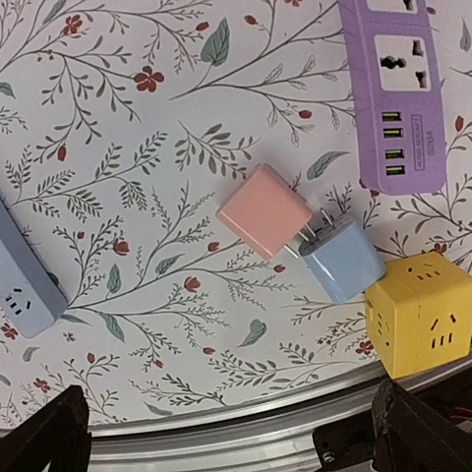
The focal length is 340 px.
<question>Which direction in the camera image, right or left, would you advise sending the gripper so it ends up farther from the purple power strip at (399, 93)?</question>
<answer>left</answer>
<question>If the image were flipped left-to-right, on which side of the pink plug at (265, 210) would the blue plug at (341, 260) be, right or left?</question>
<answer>left</answer>
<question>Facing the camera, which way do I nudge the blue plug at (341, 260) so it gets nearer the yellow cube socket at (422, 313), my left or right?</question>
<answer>left</answer>
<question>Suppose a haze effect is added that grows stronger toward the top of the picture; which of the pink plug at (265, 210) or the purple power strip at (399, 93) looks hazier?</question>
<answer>the purple power strip</answer>
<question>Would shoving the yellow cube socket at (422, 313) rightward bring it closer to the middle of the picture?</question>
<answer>no</answer>
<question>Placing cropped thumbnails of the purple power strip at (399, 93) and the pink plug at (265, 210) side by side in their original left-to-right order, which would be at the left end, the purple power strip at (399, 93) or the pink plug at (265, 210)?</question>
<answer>the pink plug</answer>
